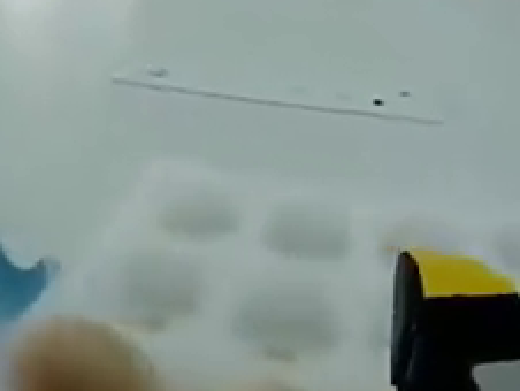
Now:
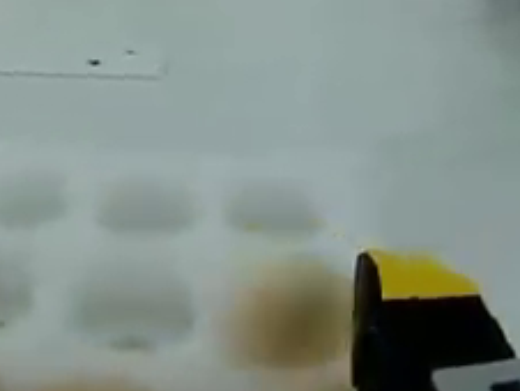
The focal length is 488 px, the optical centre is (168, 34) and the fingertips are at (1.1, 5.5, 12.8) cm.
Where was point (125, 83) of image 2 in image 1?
[400, 125]
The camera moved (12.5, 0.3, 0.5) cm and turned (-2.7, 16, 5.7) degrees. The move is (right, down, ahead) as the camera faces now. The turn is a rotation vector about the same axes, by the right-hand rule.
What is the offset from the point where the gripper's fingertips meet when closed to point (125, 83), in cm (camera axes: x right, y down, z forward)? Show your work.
In image 1: (400, 125)
Lens distortion: too large to triangulate
Depth ~ 37.5 cm
Right of the camera = (x - centre x) * depth / focal length = (125 - 168) * 37.5 / 488 = -3.3 cm
Down from the camera = (y - centre y) * depth / focal length = (83 - 34) * 37.5 / 488 = 3.8 cm
From the fingertips = (right, down, depth) - fingertips = (-3.3, 3.8, 37.5) - (1.1, 5.5, 12.8) = (-4.4, -1.7, 24.7) cm
Between the fingers? no
